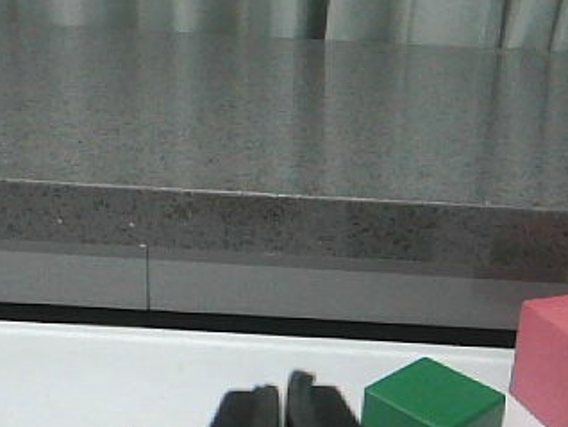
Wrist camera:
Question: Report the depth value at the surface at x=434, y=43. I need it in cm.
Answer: 114.3 centimetres

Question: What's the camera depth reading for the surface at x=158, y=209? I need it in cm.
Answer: 53.4 centimetres

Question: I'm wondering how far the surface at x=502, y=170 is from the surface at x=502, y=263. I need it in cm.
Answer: 8.5 centimetres

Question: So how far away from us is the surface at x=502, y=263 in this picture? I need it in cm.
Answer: 53.7 centimetres

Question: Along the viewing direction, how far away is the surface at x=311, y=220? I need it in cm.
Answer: 53.3 centimetres

